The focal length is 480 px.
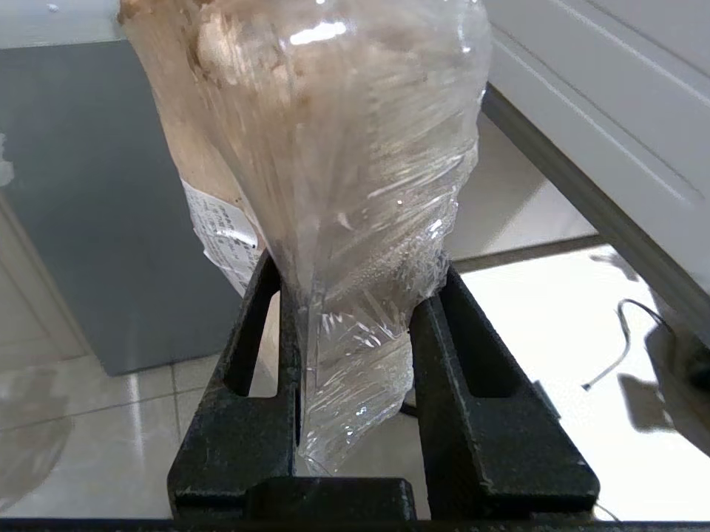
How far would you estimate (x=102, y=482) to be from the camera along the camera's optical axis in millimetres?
909

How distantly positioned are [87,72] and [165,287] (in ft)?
1.409

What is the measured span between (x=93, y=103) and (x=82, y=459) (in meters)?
0.729

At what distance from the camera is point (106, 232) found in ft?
2.417

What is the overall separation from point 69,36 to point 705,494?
137.0cm

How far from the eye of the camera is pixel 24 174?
61.7cm

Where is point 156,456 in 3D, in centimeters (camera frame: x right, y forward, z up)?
(-40.7, 95.2, -39.0)

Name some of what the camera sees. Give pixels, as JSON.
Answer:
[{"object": "white printed label", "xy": [221, 236]}]

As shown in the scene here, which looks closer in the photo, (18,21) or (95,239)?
(18,21)

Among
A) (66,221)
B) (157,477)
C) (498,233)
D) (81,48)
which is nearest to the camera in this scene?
(81,48)

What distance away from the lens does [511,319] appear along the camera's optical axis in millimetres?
1285

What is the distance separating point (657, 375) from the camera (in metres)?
1.221

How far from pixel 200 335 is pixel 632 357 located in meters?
1.041

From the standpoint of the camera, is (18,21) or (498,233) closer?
(18,21)

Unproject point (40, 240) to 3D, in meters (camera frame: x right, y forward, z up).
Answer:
(-0.490, 0.707, 0.040)

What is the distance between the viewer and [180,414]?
101.4 cm

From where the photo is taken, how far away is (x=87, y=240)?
73.7cm

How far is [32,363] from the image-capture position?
103.3cm
